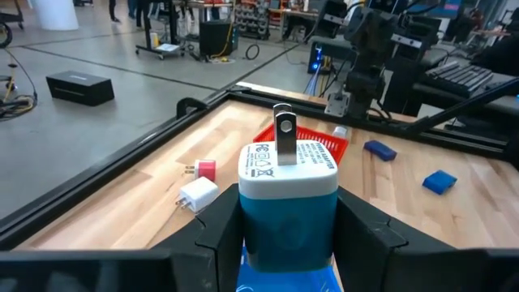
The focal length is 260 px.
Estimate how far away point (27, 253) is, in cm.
3.5
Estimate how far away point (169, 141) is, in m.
0.54
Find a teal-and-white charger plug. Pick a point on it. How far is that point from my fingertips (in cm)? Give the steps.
Where the fingertips would meet: at (286, 194), depth ≈ 11.0 cm
Teal-and-white charger plug: at (287, 166), depth ≈ 8.8 cm
Ahead = object depth − fingertip depth = 8.8 − 11.0 = -2.2 cm
Right of the fingertips ≈ -0.2 cm
Down from the fingertips ≈ -1.3 cm
Straight-line distance = √(ahead² + right² + down²) = √((-2.2)² + (-0.2)² + (-1.3)²) = 2.6 cm
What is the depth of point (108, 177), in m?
0.42
